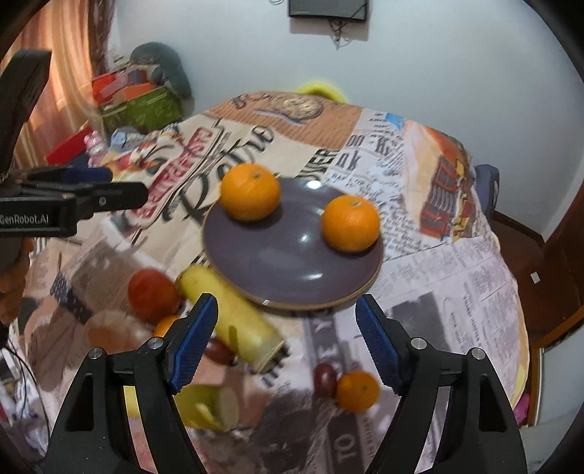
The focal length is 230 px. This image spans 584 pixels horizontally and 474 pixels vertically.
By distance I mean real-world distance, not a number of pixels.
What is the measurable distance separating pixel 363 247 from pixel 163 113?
5.231 feet

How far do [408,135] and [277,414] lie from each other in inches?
20.26

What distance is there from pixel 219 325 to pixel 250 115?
1.460 ft

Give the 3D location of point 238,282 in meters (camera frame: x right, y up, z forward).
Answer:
(-0.040, -0.035, 0.189)

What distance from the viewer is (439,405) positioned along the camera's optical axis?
4.88 inches

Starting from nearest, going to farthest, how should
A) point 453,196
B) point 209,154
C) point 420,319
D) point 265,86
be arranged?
point 420,319 < point 453,196 < point 209,154 < point 265,86

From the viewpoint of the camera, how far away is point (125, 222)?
10.02 inches

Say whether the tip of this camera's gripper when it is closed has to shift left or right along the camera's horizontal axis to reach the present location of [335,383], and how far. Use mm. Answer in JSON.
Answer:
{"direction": "right", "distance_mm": 37}

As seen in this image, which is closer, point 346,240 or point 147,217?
point 346,240

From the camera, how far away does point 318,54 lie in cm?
88.7

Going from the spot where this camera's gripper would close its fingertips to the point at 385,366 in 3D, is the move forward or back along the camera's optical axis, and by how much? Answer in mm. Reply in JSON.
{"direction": "back", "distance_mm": 59}

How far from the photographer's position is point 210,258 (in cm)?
19.9

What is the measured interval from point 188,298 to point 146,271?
0.04 meters

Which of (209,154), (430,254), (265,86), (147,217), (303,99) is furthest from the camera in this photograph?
(265,86)

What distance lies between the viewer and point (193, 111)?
4.416 ft

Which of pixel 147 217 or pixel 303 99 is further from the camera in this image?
pixel 303 99

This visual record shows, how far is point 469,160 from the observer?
43.8 cm

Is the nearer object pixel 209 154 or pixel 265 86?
pixel 209 154

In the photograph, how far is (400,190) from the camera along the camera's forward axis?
0.30 metres

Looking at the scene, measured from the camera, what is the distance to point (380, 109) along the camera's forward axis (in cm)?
101.2

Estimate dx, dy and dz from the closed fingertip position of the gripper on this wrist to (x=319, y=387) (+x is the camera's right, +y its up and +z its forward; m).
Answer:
(0.024, -0.072, 0.012)

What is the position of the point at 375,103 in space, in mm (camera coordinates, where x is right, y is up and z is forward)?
(494, 756, 998)

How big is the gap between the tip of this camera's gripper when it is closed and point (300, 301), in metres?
0.06

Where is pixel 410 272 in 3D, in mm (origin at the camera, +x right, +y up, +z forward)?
(135, -33, 217)

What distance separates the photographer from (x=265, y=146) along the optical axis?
1.262 ft

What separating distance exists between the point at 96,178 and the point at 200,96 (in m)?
1.50

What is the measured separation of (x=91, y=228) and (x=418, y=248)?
45.8cm
